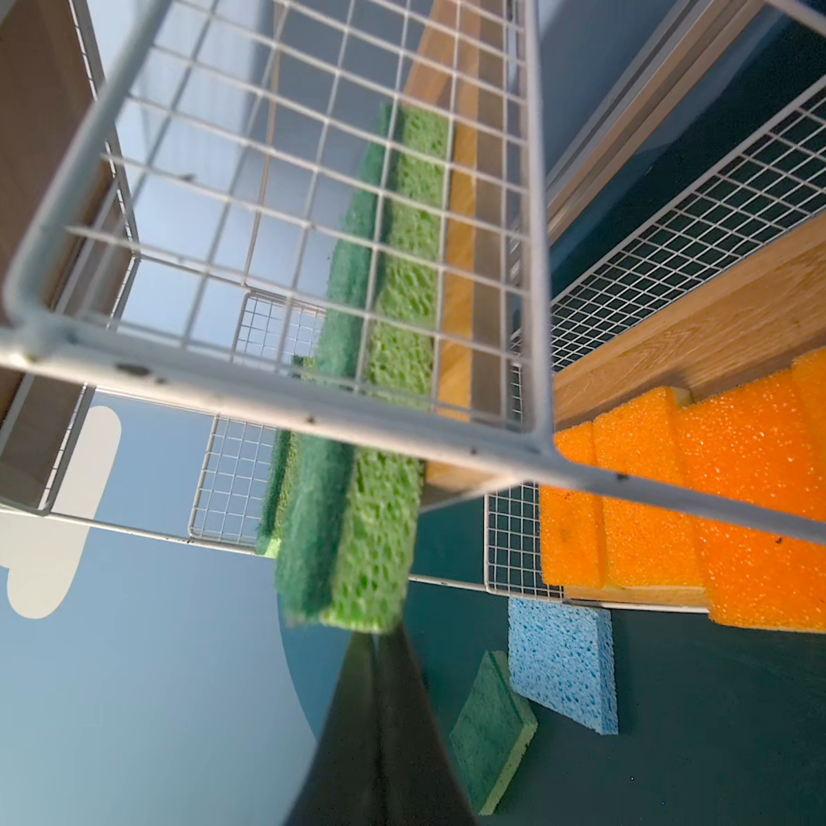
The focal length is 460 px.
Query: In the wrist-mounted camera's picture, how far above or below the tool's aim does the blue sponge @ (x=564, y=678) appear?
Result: Just 26.6 centimeters down.
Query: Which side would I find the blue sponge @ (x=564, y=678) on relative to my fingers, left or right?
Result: That's right.
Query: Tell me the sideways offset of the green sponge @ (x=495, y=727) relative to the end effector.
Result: Best guess: 12.0 centimeters to the right.
